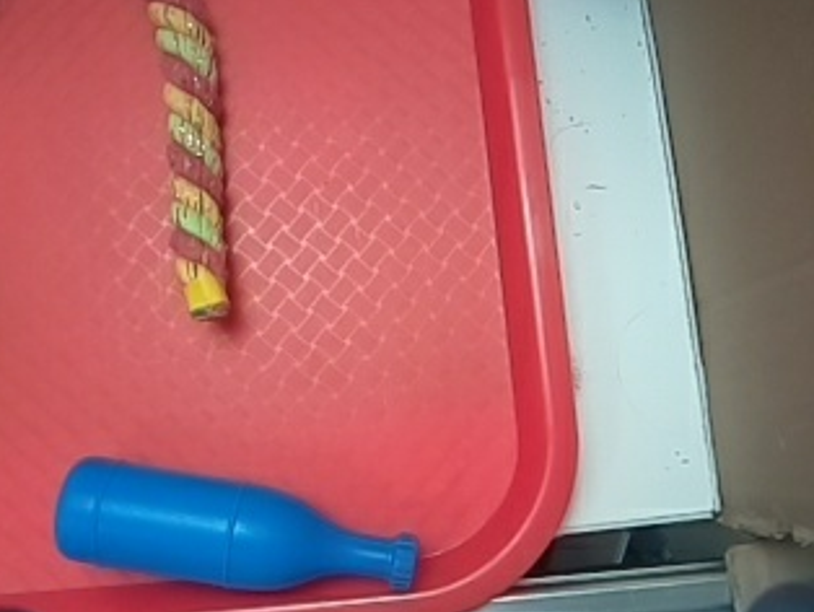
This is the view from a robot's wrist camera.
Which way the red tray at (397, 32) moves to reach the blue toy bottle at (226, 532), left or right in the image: left.
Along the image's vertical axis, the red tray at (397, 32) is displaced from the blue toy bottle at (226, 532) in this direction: up.
